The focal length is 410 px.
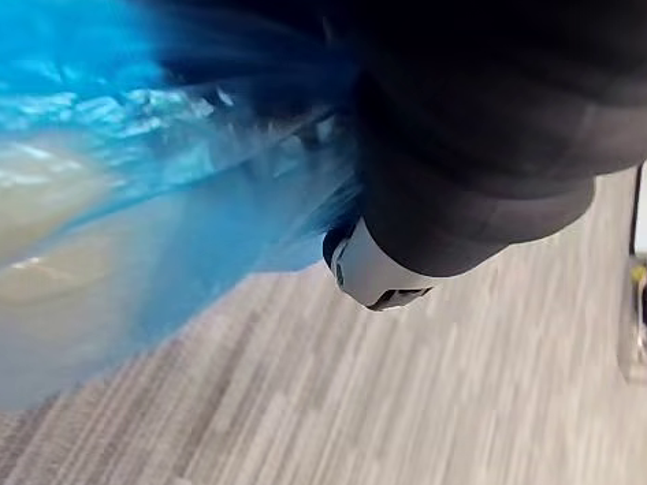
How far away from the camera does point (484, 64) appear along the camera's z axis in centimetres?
6.0

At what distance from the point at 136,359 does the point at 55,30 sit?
0.548m

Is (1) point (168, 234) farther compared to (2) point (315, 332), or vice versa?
(2) point (315, 332)

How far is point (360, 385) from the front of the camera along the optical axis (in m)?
0.898

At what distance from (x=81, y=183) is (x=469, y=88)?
0.090 meters

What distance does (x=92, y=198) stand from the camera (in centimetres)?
10.6

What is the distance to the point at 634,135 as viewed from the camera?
0.063 m

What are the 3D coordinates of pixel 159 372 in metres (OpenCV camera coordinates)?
(-0.216, 0.173, 0.595)

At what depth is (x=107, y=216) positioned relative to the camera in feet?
0.356

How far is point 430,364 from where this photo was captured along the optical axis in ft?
3.611

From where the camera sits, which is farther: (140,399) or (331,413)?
(331,413)

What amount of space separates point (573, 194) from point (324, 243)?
0.083 metres

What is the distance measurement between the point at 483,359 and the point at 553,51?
1.449m

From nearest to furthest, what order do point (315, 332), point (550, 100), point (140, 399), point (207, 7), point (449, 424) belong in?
1. point (550, 100)
2. point (207, 7)
3. point (140, 399)
4. point (315, 332)
5. point (449, 424)

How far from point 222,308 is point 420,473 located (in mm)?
771

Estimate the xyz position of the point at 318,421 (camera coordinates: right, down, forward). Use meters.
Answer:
(-0.008, 0.341, 0.813)

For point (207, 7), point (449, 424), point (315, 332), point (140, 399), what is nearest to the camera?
point (207, 7)

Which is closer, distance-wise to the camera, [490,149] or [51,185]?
[490,149]

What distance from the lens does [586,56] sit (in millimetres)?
52

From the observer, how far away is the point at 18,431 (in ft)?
1.612

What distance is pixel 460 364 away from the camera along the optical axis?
48.40 inches

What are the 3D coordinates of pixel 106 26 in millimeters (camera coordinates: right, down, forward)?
(-47, -47, 96)

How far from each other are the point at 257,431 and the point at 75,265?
2.221ft
